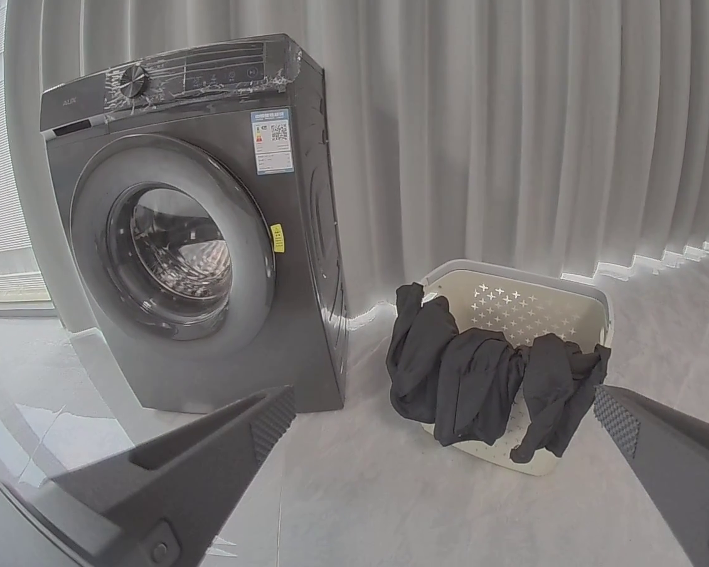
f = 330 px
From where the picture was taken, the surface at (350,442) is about 76.5 centimetres away.
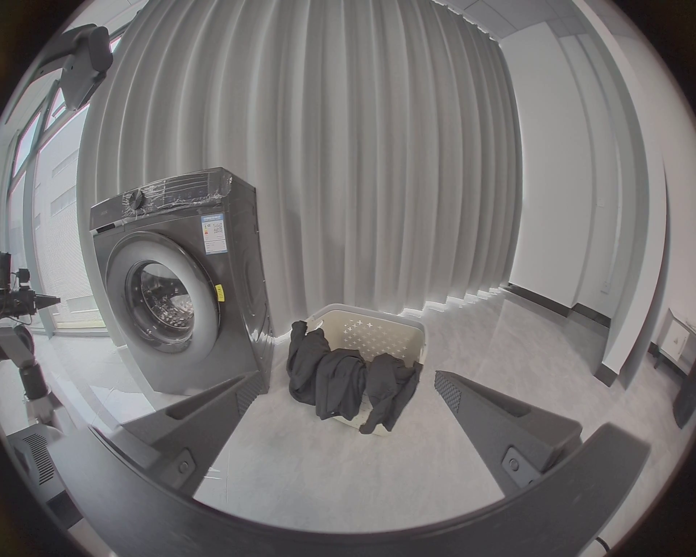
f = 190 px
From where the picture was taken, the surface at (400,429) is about 54.0 centimetres away.
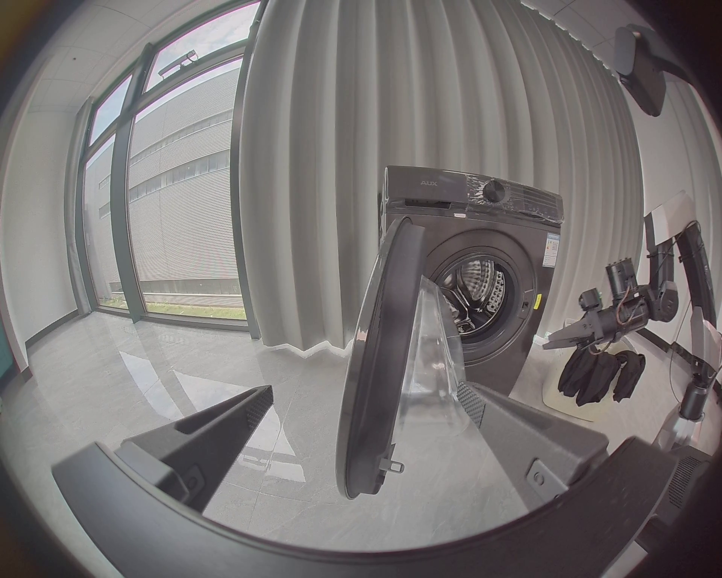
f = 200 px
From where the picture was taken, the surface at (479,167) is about 80.1 centimetres away.
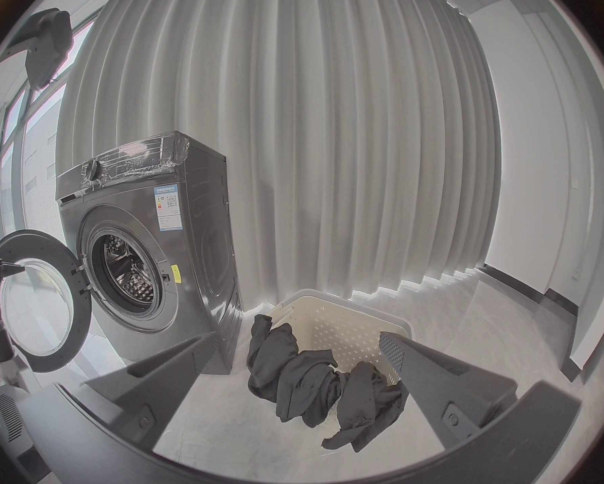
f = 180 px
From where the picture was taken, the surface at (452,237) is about 108.3 centimetres away.
